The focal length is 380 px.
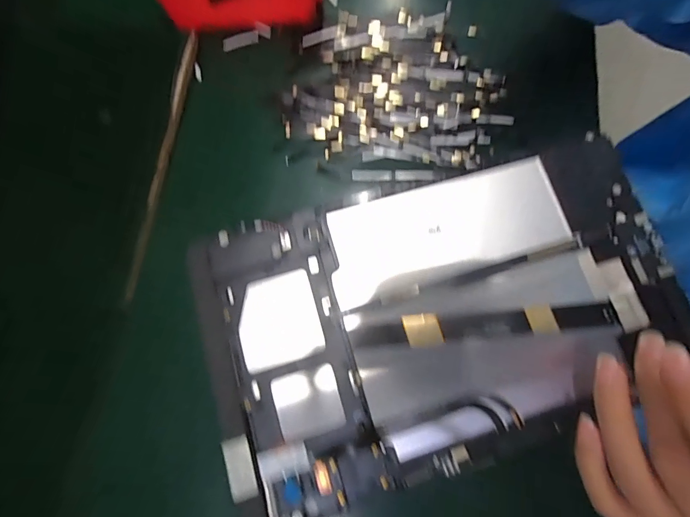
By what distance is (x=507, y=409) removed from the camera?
7.20 inches

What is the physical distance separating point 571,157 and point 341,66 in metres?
0.213

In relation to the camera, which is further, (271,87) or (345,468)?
(271,87)

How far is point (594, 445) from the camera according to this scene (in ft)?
0.504

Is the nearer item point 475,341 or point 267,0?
point 475,341

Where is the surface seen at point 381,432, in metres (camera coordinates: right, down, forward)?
(0.019, 0.086, 0.186)

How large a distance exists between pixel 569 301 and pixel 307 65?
286mm

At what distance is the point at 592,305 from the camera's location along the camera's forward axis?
0.193 metres

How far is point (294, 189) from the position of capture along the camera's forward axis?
0.309 meters

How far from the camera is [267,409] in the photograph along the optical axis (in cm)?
19.0

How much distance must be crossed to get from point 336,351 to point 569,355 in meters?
0.121

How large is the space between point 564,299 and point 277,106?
0.267 metres

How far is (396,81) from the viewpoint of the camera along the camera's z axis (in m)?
0.327

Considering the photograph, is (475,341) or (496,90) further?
(496,90)

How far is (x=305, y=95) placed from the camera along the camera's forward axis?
32.2 centimetres

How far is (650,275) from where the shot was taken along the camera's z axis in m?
0.193

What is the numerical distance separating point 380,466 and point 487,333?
3.31 inches

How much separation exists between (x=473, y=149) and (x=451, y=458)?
0.766ft

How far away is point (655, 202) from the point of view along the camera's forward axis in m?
0.314

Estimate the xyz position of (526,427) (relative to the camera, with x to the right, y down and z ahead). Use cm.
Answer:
(9.1, 8.4, 18.1)

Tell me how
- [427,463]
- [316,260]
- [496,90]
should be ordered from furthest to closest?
[496,90], [316,260], [427,463]

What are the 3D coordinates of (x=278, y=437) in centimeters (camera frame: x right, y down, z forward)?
(-3.1, 8.6, 18.5)

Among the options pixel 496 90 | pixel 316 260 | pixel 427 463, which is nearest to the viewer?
pixel 427 463
